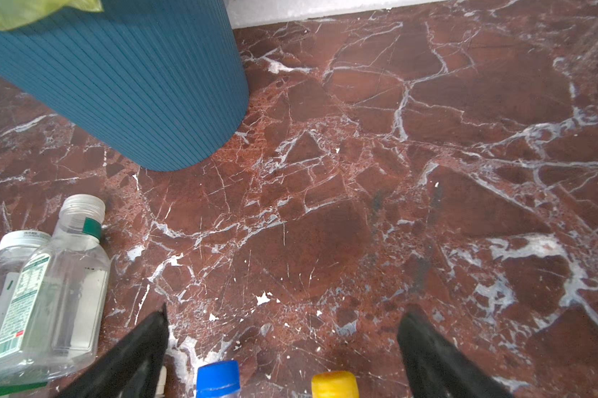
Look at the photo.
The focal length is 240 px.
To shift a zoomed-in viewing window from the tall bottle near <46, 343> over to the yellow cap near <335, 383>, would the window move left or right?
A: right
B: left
A: right
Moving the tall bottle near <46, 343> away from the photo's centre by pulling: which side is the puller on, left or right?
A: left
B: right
A: left
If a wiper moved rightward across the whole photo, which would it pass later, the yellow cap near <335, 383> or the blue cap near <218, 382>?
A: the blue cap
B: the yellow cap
B: the yellow cap
